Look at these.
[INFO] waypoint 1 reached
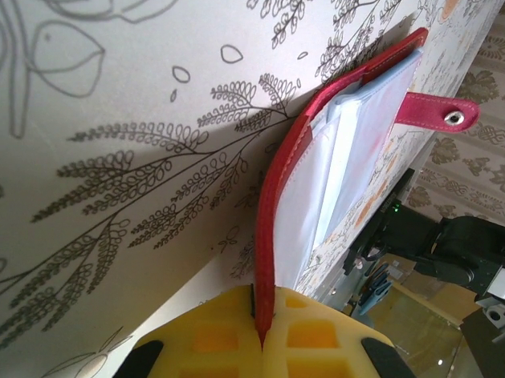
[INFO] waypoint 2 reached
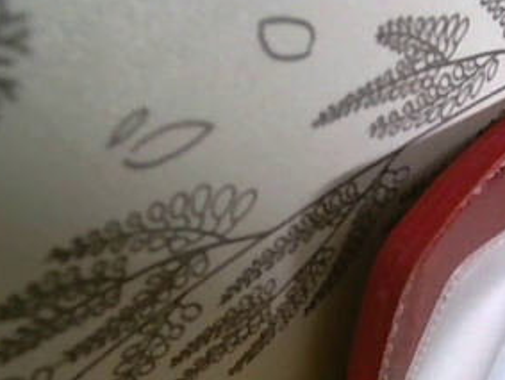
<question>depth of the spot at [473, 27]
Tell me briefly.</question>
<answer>It's about 6.1 cm away.</answer>
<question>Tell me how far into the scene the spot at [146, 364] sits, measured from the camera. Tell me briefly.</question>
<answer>About 5.5 cm from the camera.</answer>
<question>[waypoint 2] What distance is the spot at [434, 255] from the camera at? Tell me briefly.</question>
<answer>Looks like 6.9 cm.</answer>
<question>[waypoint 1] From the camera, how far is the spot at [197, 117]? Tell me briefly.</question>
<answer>Estimated at 6.5 cm.</answer>
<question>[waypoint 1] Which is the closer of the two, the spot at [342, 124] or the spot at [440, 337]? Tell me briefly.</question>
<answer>That's the spot at [342, 124].</answer>
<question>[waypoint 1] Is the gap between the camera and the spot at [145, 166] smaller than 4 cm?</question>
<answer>nope</answer>
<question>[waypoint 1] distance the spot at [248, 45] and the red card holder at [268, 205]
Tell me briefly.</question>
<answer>About 3.7 cm, straight-line.</answer>
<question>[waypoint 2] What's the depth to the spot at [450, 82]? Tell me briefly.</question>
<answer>I'd say 6.4 cm.</answer>
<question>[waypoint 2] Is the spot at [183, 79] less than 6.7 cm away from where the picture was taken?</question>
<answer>yep</answer>
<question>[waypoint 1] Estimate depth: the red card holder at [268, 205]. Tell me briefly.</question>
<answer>Its depth is about 7.9 cm.</answer>
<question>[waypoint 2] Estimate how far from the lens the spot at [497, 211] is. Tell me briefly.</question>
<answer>Close to 7.7 cm.</answer>
